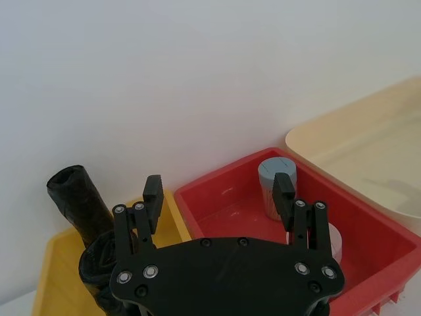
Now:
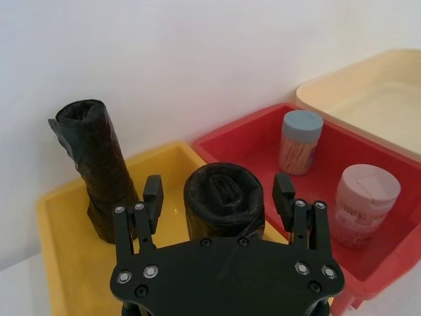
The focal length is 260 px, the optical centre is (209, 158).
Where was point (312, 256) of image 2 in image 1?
on the gripper
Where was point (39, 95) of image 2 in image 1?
[40, 166]
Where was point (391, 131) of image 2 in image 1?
[405, 168]
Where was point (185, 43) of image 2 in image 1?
[153, 111]
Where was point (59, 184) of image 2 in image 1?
[66, 229]
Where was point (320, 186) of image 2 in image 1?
hidden
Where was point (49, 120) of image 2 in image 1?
[46, 185]
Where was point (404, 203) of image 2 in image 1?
[380, 258]
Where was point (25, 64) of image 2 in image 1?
[27, 146]
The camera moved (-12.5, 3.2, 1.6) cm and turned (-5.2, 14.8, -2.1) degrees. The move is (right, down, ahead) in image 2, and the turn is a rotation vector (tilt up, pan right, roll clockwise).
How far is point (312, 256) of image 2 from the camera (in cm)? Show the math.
In image 1: it moves with the camera, so can't triangulate
Depth by eye ≈ 11.8 cm
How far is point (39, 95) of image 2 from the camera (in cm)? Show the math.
In image 1: (40, 166)
Lens distortion: small
Corrected for the turn = (40, 166) rotated by (5.2, -14.8, 2.1) degrees = (-78, 132)
Shift in x = -78 - 39 = -117 px
Pixels from centre = -78 - 209 = -287 px
Depth = (focal length * move right - pixels from centre * move ahead) / shift = (260 * (-12.5) - (-287) * 1.6) / (-117) = (-3250 - (-459.2)) / (-117) = -2790.8 / (-117) = 23.9 cm
